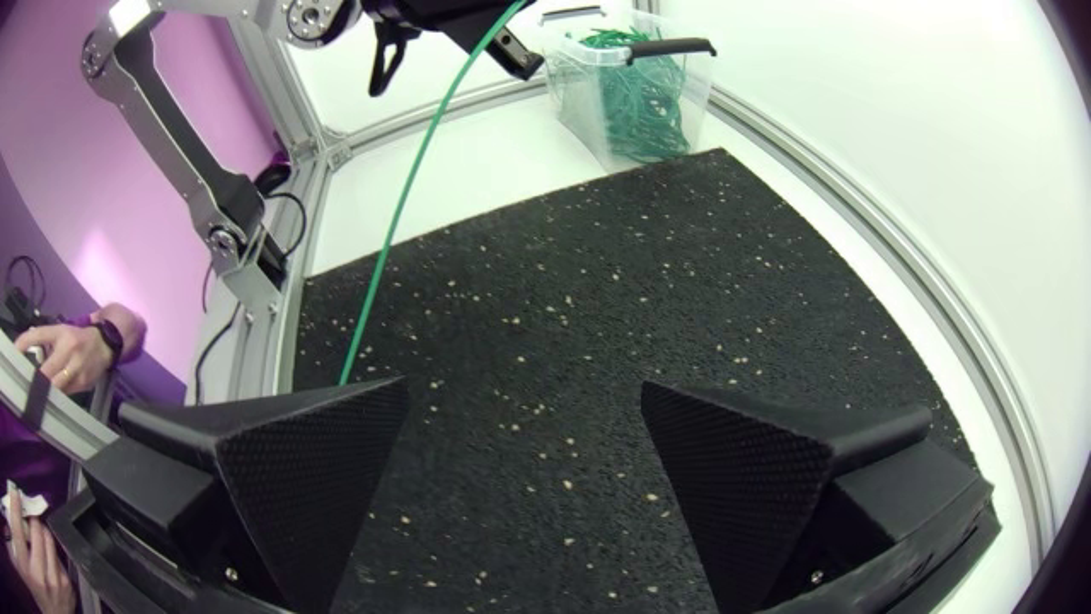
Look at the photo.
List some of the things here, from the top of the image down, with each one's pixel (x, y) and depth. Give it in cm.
- clear plastic container: [643, 103]; 40.5 cm
- black speckled rubber mat: [524, 474]; 25.3 cm

